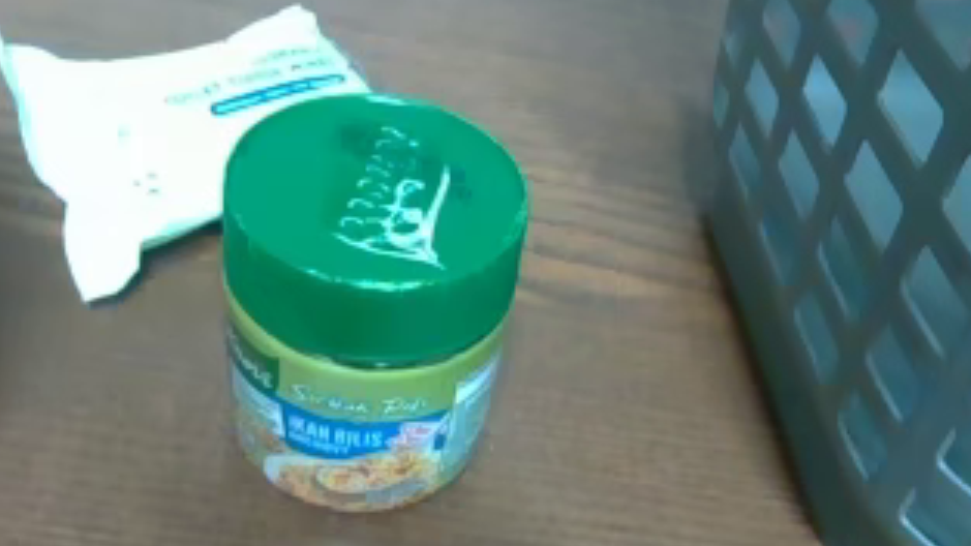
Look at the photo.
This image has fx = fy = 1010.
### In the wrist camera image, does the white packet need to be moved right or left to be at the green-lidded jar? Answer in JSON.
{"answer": "right"}

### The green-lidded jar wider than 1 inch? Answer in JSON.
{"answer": true}

